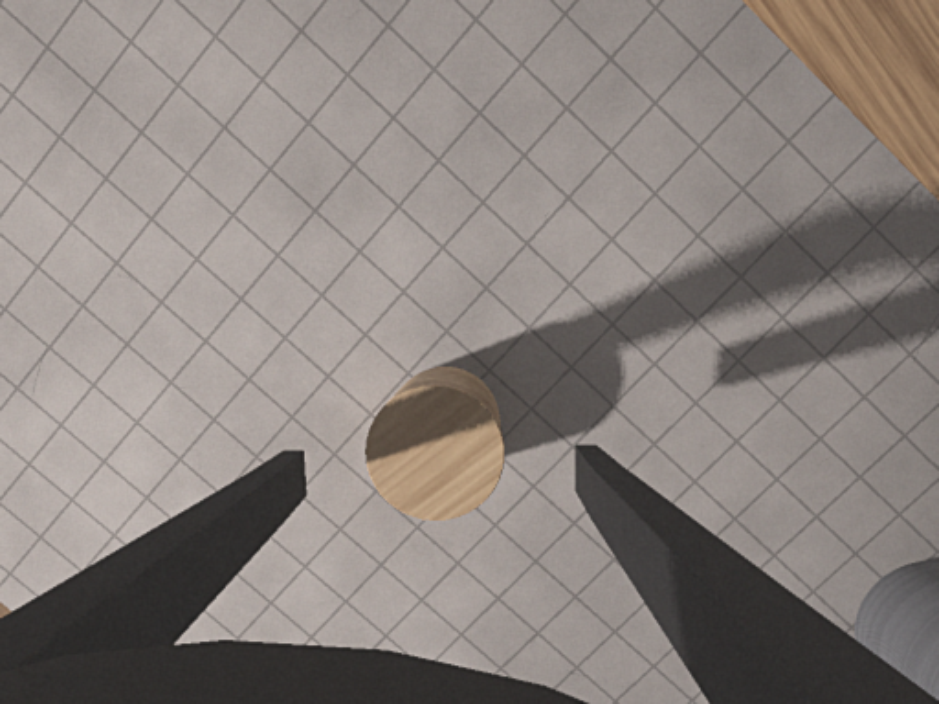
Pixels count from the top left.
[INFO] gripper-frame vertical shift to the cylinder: 0.3 cm up
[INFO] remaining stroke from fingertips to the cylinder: 1.2 cm
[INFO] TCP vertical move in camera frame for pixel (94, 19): up
